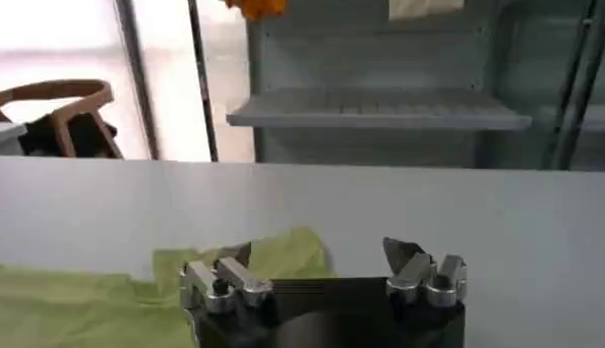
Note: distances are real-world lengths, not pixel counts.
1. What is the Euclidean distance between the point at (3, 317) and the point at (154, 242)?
120 mm
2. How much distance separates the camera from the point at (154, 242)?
341 mm
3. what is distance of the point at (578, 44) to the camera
767 mm
